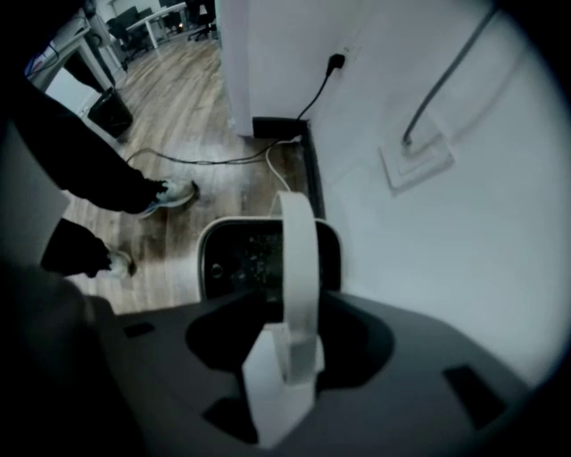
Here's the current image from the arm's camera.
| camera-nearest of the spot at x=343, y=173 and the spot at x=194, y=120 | The spot at x=343, y=173 |
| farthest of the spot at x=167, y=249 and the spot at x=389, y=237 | The spot at x=167, y=249 |
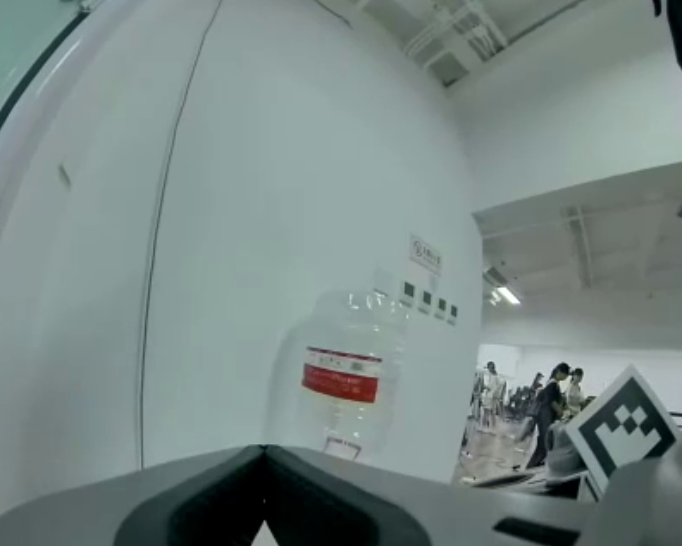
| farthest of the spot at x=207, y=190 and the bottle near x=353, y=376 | The spot at x=207, y=190 |
